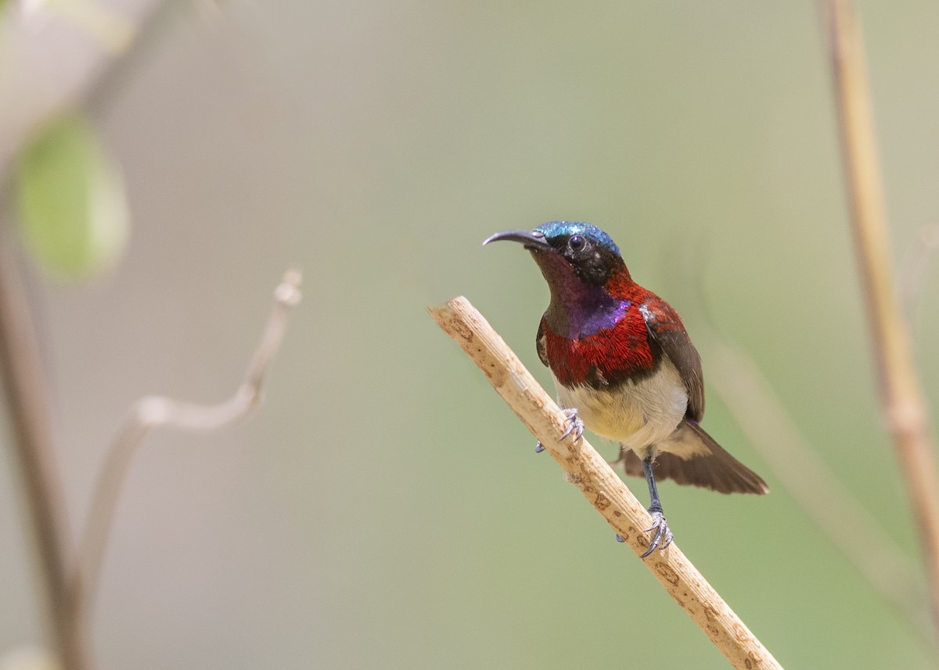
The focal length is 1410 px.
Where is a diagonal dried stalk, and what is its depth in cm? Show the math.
Pixel: (177, 420)
Endpoints: (72, 577), (297, 273)
Apparent size = √((297 − 72)² + (577 − 273)²) = 378 px
True size ≈ 8.1 cm
Distance = focal length × true size / apparent size = 1410 × 8.1 / 378 = 30.2 cm
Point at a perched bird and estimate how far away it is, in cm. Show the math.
Pixel: (626, 365)
Endpoints: (545, 224), (722, 492)
Apparent size = √((722 − 545)² + (492 − 224)²) = 321 px
True size ≈ 8.2 cm
Distance = focal length × true size / apparent size = 1410 × 8.2 / 321 = 36.0 cm
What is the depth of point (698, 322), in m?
0.347
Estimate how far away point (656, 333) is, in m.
0.364
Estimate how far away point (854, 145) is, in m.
0.308
